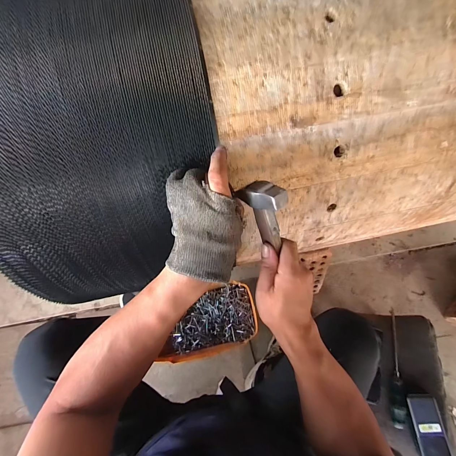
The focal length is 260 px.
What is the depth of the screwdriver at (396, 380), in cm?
62.5
